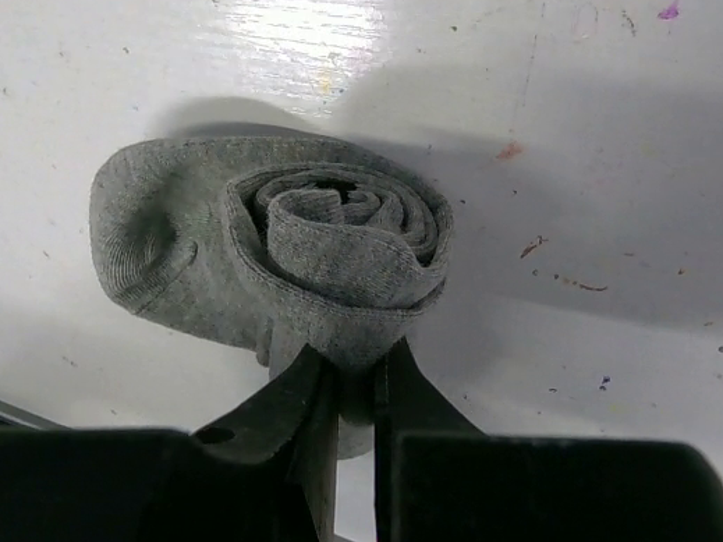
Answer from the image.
> distance camera pixel column 433, row 261
(in inches) Format: JSON
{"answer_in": 4.8}
> is pixel column 719, row 307 closer than 3.7 inches to the camera
Format: JSON
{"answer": false}
> Any idea how far pixel column 719, row 307 is from pixel column 328, row 337? (in inches) Format: JSON
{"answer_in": 3.8}
